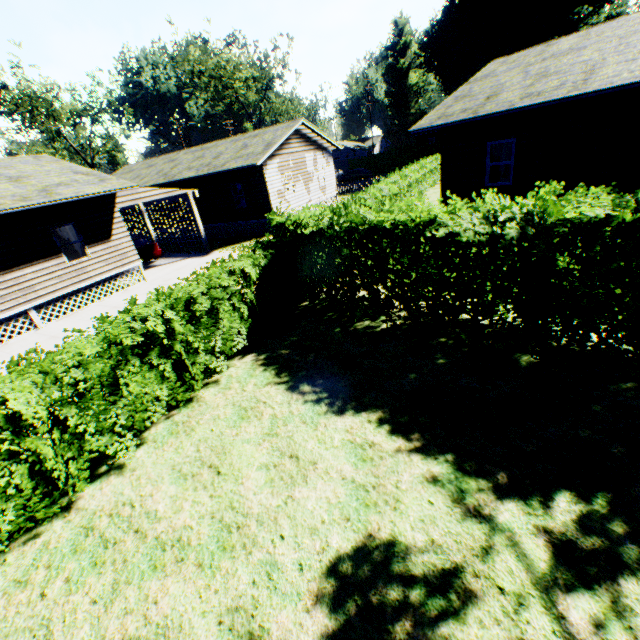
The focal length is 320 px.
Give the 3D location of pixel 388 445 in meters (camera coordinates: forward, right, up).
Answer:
(5.10, 1.09, -2.00)

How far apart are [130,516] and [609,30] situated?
65.0ft

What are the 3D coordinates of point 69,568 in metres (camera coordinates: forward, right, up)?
(4.26, -3.33, -3.31)

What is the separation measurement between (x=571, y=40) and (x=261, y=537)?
19.2 meters

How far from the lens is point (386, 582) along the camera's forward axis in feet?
11.5

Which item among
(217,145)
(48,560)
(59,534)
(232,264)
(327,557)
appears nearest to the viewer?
(327,557)

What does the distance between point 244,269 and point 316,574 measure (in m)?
6.46

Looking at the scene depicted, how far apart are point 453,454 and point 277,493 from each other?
2.66 m

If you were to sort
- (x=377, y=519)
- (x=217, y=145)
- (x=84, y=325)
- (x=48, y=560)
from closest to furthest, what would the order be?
1. (x=377, y=519)
2. (x=48, y=560)
3. (x=84, y=325)
4. (x=217, y=145)

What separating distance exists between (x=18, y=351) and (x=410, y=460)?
45.1ft

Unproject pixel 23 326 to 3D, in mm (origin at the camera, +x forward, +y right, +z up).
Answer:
(13797, -12784, -280)

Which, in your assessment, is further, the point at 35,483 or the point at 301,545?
the point at 35,483

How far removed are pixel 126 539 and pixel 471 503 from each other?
4717 mm

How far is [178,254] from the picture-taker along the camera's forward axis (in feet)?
71.5

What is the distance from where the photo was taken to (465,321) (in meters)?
6.48

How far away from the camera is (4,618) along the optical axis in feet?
12.7

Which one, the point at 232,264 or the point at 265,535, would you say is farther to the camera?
the point at 232,264

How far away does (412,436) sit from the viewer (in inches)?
203

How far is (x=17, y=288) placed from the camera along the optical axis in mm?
12250

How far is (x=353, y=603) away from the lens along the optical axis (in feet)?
11.2

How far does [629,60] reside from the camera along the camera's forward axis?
898 centimetres

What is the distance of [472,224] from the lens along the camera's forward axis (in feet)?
18.7

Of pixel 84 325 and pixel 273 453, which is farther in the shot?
pixel 84 325
